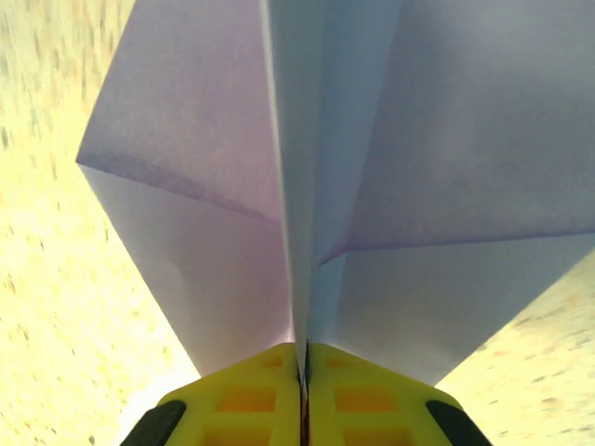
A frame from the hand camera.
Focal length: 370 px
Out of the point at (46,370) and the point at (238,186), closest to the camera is the point at (238,186).
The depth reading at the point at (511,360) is 121 mm.
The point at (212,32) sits 106 mm from the camera.
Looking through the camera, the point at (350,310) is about 121 mm away.
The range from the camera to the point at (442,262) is 114 mm.
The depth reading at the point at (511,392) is 124 mm.
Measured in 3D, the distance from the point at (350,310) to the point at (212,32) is 96 mm.
